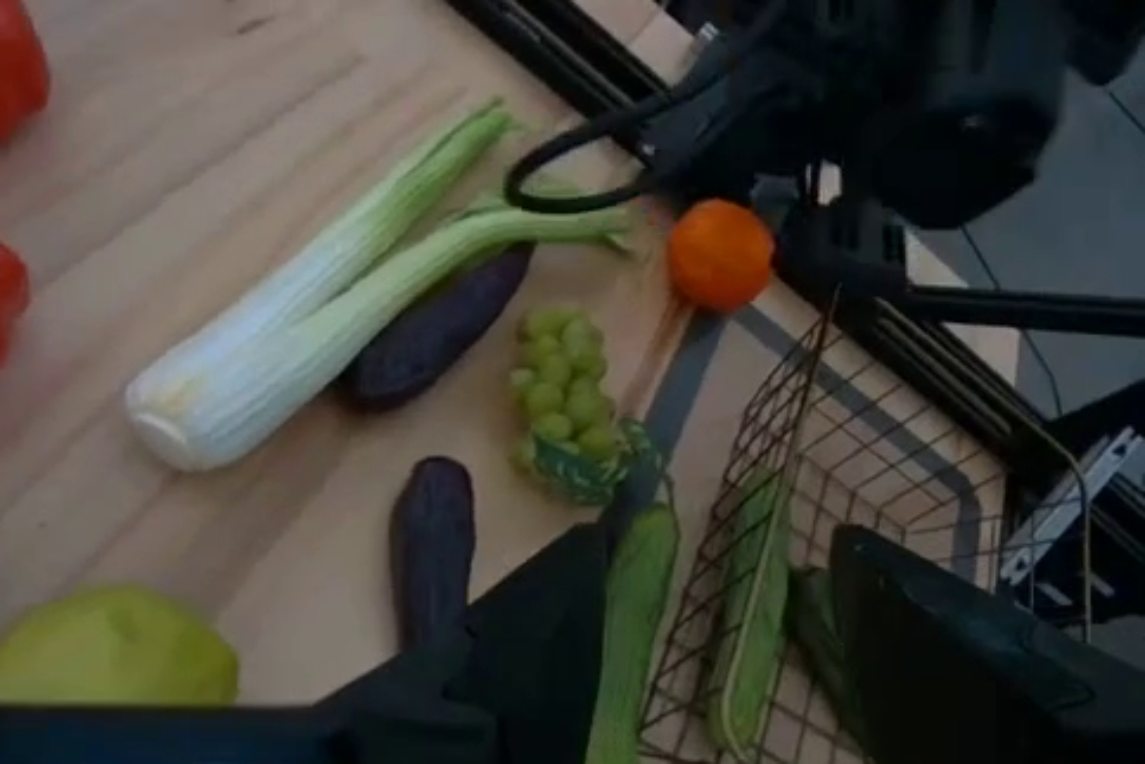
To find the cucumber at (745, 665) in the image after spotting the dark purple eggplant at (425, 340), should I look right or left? right
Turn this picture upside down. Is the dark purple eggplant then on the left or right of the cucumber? right
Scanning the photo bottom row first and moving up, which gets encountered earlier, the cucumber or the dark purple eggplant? the cucumber
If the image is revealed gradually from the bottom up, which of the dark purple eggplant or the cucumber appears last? the dark purple eggplant
